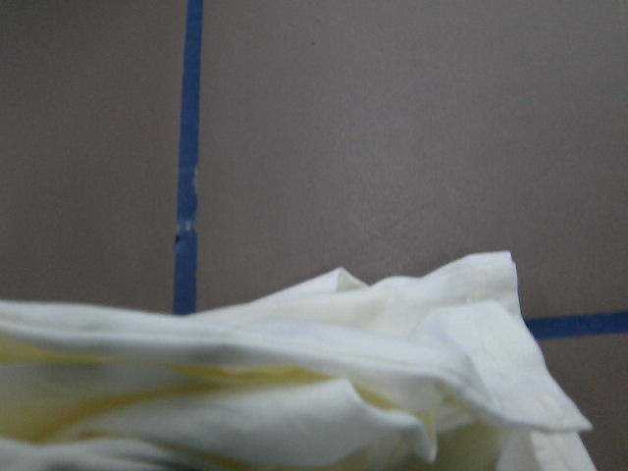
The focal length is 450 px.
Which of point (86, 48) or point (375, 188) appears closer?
point (375, 188)

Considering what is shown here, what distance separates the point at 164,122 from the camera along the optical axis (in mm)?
248

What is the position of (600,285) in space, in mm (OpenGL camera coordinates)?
(138, -25, -220)

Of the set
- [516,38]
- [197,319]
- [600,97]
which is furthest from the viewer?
[516,38]

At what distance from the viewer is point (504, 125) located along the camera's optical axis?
26.5 cm

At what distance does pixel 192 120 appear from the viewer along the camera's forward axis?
25.0 centimetres

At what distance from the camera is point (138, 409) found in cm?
16.5

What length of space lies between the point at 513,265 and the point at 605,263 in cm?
5.4

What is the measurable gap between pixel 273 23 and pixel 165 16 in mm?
68

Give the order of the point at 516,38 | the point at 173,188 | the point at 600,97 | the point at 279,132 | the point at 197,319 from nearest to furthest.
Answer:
the point at 197,319, the point at 173,188, the point at 279,132, the point at 600,97, the point at 516,38

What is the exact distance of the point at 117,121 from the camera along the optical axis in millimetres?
246

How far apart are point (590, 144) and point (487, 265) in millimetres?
115

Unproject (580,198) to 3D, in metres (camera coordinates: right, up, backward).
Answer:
(0.142, 0.019, -0.243)

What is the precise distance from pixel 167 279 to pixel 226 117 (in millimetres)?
99

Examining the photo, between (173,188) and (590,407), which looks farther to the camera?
(173,188)

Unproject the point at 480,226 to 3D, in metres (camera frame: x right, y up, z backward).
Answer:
(0.084, 0.004, -0.230)

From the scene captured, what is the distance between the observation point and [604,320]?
0.211 meters

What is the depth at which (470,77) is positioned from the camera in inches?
11.08

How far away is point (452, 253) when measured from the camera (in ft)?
0.727

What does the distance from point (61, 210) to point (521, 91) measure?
0.876 feet

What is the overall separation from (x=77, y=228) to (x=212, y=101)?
0.100 m

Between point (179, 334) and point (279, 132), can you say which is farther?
point (279, 132)

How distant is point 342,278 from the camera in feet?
0.669
